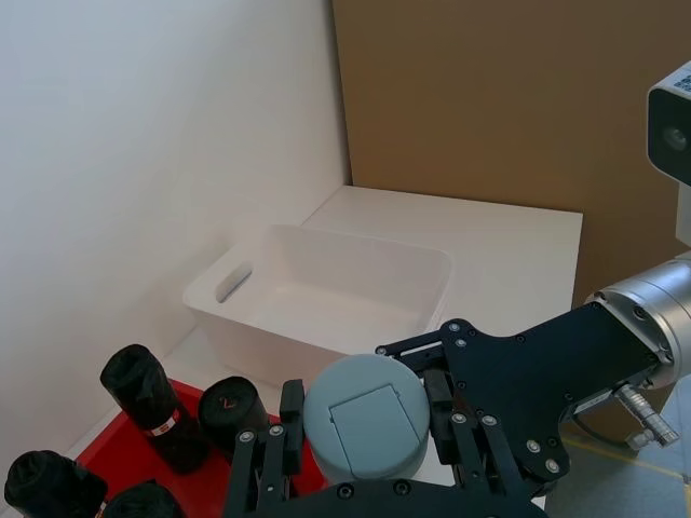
I need the actual distance from the spot at pixel column 275, row 391 to the spot at pixel column 184, row 355, not the on-screen one. (in centimeters) Answer in JSON.
=> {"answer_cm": 16.2}
80 centimetres: is the spot at pixel column 619, row 432 farther than that from the camera? Answer in JSON.
=> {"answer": true}
Which of the spot at pixel column 173, row 394 and the spot at pixel column 674, row 66 is at the front, depth-wise? Answer in JSON.
=> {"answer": "spot at pixel column 173, row 394"}
So is the spot at pixel column 275, row 391 further from the camera than 100 centimetres, would you say? Answer in JSON.
=> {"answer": false}
i need the depth for the spot at pixel column 321, row 21
(in centimeters) Answer in JSON.
=> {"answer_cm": 79.8}
